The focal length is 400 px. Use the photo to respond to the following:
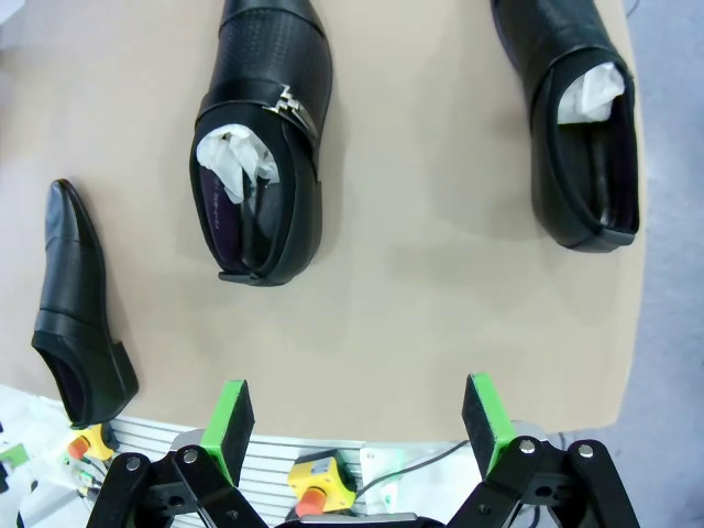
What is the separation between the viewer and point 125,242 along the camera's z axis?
1.225ft

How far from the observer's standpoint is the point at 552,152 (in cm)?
21.3

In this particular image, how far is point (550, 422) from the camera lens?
0.344 metres

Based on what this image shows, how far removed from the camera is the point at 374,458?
533 millimetres

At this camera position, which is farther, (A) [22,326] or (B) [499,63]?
(A) [22,326]

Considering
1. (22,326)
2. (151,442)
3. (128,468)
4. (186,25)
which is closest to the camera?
(128,468)

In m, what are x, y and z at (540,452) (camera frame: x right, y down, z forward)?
(0.049, 0.047, 0.089)

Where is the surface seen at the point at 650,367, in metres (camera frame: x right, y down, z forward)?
(1.117, 0.359, 1.170)

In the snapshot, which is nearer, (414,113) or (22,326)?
(414,113)

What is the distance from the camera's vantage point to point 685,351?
1127 mm

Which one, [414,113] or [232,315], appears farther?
[232,315]

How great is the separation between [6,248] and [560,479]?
2.150ft

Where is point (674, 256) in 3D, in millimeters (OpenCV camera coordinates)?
(1117, -53, 1062)

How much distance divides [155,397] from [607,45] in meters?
0.542

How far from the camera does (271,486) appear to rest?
1.989 feet

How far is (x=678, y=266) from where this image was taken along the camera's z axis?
1.066m

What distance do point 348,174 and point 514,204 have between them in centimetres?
13.6

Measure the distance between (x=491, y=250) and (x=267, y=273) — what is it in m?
0.178

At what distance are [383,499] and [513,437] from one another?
1.724ft

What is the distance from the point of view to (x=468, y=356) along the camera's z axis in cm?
34.0

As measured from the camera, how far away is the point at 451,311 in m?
0.332

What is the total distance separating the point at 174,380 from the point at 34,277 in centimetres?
25.7

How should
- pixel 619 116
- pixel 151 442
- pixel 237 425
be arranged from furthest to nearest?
pixel 151 442, pixel 619 116, pixel 237 425
